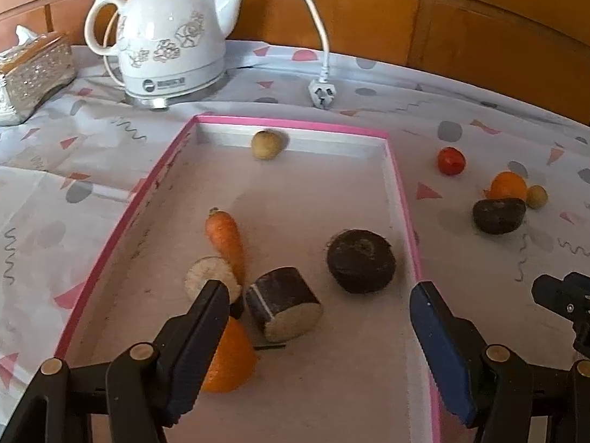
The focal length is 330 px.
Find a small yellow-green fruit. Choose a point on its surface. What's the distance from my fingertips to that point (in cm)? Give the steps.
Where the fingertips would meet: pixel (317, 282), depth: about 13.1 cm
Small yellow-green fruit: pixel (268, 143), depth: about 29.1 cm
Forward = object depth - fingertip depth = 29.1 - 13.1 = 16.0 cm
Right of the fingertips: about -4.4 cm
Down from the fingertips: about -8.1 cm
Distance = sqrt(forward^2 + right^2 + down^2) = sqrt(16.0^2 + (-4.4)^2 + (-8.1)^2) = 18.5 cm
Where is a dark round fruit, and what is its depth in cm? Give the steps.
Pixel: (361, 262)
Edges: (326, 261), (395, 261)
Apparent size = 395 - 326 = 69 px
Real size: about 4.2 cm
Distance = focal length * real size / apparent size = 330 * 4.2 / 69 = 20.1 cm
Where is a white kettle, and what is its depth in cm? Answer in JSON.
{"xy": [173, 26], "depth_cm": 31.9}
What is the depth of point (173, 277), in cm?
19.5
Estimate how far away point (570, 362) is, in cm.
16.5
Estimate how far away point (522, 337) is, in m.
0.184
